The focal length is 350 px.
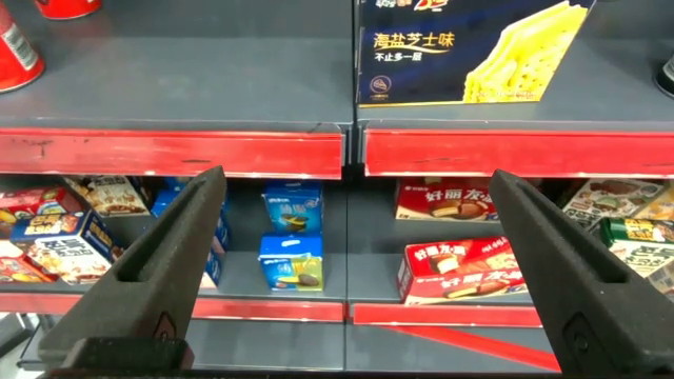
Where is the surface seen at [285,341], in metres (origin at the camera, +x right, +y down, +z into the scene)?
(-0.115, 0.348, 0.771)

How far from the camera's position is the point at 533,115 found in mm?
295

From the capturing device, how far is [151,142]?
28.5cm

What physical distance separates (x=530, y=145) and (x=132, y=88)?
1.185ft

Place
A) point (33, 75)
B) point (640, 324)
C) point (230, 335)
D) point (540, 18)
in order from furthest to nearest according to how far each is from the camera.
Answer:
point (230, 335)
point (33, 75)
point (540, 18)
point (640, 324)

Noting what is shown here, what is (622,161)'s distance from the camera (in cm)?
29.4

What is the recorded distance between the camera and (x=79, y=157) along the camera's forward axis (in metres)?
0.295

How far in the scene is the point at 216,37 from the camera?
0.369m

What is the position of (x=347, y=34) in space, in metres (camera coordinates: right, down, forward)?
(0.011, -0.168, 0.374)

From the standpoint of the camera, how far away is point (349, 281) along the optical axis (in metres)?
0.597

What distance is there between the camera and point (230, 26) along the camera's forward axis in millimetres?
383

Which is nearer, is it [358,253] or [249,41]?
[249,41]

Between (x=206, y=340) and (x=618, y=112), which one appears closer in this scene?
(x=618, y=112)

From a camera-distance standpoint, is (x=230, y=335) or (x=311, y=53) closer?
(x=311, y=53)

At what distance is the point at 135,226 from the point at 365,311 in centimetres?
46.2

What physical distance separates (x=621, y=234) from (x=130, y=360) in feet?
2.032

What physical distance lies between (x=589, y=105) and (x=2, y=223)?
910 mm

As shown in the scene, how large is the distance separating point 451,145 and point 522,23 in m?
0.103

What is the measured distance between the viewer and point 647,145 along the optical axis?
0.288m

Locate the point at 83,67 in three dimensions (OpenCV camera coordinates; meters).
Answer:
(-0.252, -0.119, 0.337)

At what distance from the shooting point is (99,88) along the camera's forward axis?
0.314m

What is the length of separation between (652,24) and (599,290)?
0.465 meters

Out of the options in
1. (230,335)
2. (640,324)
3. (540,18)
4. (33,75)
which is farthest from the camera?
(230,335)
